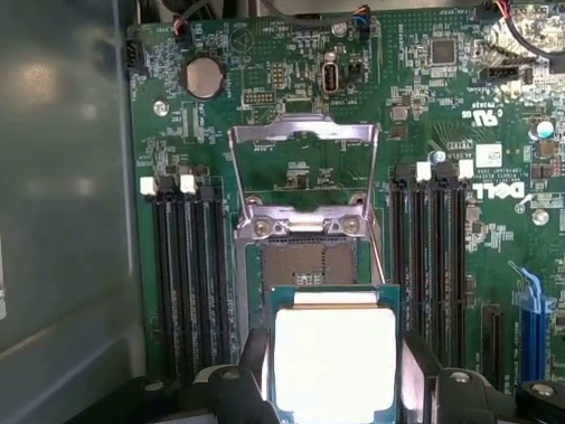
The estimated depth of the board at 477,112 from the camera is 22 centimetres.
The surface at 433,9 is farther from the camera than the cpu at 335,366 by 8 centimetres.
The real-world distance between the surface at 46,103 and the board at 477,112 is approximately 19 centimetres.
